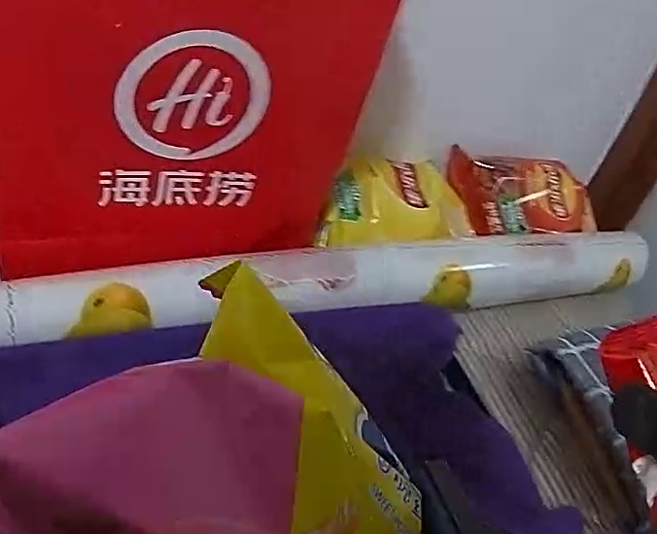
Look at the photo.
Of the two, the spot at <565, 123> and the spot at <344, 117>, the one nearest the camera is the spot at <344, 117>.
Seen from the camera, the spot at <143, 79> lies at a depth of 11.4 in.
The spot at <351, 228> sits 18.3 in from the camera.
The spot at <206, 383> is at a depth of 3.5 in.
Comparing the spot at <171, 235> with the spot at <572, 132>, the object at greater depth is the spot at <572, 132>.
